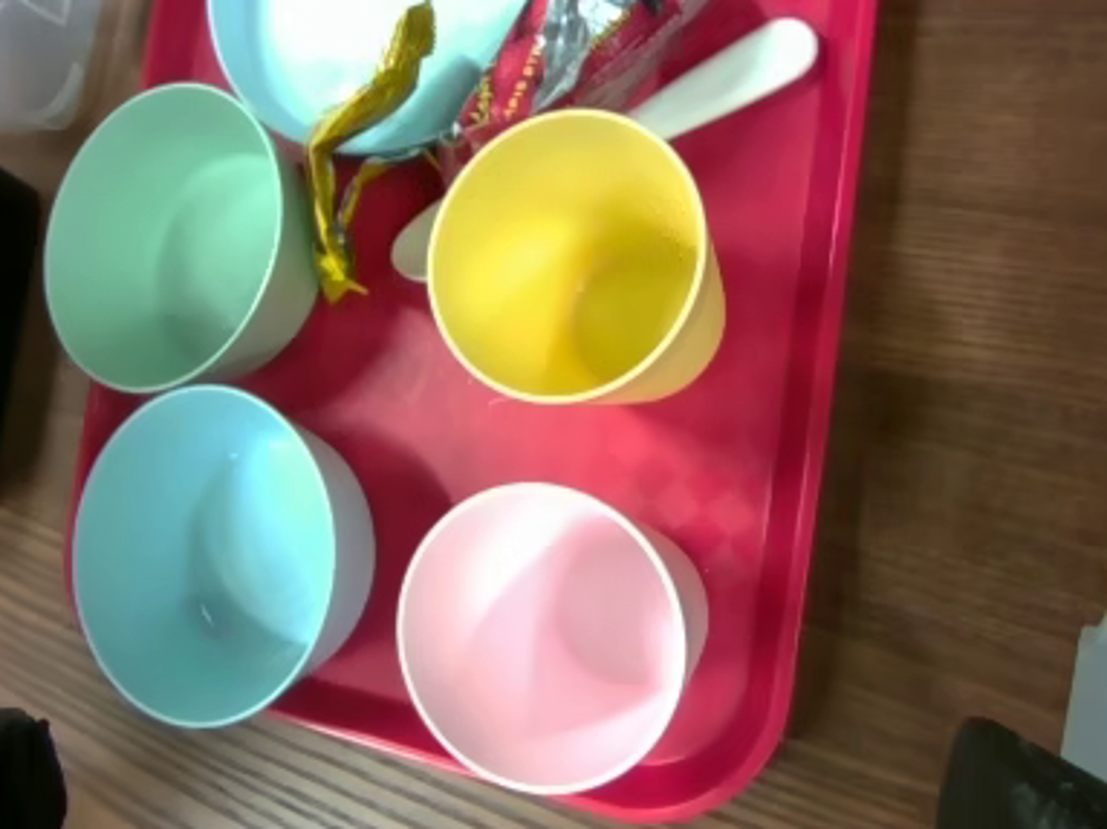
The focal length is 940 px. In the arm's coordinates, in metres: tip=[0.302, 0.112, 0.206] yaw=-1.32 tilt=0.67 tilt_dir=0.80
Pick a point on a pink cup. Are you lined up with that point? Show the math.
Pink cup: at (553, 593)
Where the gripper would land if it went straight down: (760, 615)
Gap right in the picture ≈ -0.064 m
Gap up in the picture ≈ 0.005 m
Picture right, in the arm's axes = (cos(yaw), sin(yaw)) = (cos(-1.32), sin(-1.32)) = (0.248, -0.969)
Picture up, in the arm's axes = (-sin(yaw), cos(yaw)) = (0.969, 0.248)
Move = gap right * picture right + gap up * picture up = -0.064 * (0.248, -0.969) + 0.005 * (0.969, 0.248) = (-0.011, 0.063) m
Target = tip + move = (0.302, 0.112) + (-0.011, 0.063) = (0.291, 0.175) m
Length of the move = sqrt((-0.011)^2 + 0.063^2) = 0.064 m
Lined up (within 0.02 m)? 0.064 >= 0.02, so no
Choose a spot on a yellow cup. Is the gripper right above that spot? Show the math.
Yellow cup: at (573, 264)
Where the gripper would land if it went straight down: (760, 615)
Gap right in the picture ≈ -0.052 m
Gap up in the picture ≈ 0.109 m
Picture right, in the arm's axes = (cos(yaw), sin(yaw)) = (cos(-1.32), sin(-1.32)) = (0.248, -0.969)
Picture up, in the arm's axes = (-sin(yaw), cos(yaw)) = (0.969, 0.248)
Move = gap right * picture right + gap up * picture up = -0.052 * (0.248, -0.969) + 0.109 * (0.969, 0.248) = (0.093, 0.077) m
Target = tip + move = (0.302, 0.112) + (0.093, 0.077) = (0.395, 0.189) m
Length of the move = sqrt(0.093^2 + 0.077^2) = 0.121 m
Lined up (within 0.02 m)? 0.121 >= 0.02, so no
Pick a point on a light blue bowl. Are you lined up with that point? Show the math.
Light blue bowl: at (221, 558)
Where the gripper would land if it went straight down: (760, 615)
Gap right in the picture ≈ -0.214 m
Gap up in the picture ≈ 0.015 m
Picture right, in the arm's axes = (cos(yaw), sin(yaw)) = (cos(-1.32), sin(-1.32)) = (0.248, -0.969)
Picture up, in the arm's axes = (-sin(yaw), cos(yaw)) = (0.969, 0.248)
Move = gap right * picture right + gap up * picture up = -0.214 * (0.248, -0.969) + 0.015 * (0.969, 0.248) = (-0.039, 0.211) m
Target = tip + move = (0.302, 0.112) + (-0.039, 0.211) = (0.263, 0.323) m
Length of the move = sqrt((-0.039)^2 + 0.211^2) = 0.215 m
Lined up (within 0.02 m)? 0.215 >= 0.02, so no
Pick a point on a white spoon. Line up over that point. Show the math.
White spoon: at (767, 59)
Where the gripper would land if it went straight down: (760, 615)
Gap right in the picture ≈ 0.010 m
Gap up in the picture ≈ 0.174 m
Picture right, in the arm's axes = (cos(yaw), sin(yaw)) = (cos(-1.32), sin(-1.32)) = (0.248, -0.969)
Picture up, in the arm's axes = (-sin(yaw), cos(yaw)) = (0.969, 0.248)
Move = gap right * picture right + gap up * picture up = 0.010 * (0.248, -0.969) + 0.174 * (0.969, 0.248) = (0.171, 0.033) m
Target = tip + move = (0.302, 0.112) + (0.171, 0.033) = (0.473, 0.145) m
Length of the move = sqrt(0.171^2 + 0.033^2) = 0.174 m
Lined up to begin with (within 0.02 m)? 0.174 >= 0.02, so no
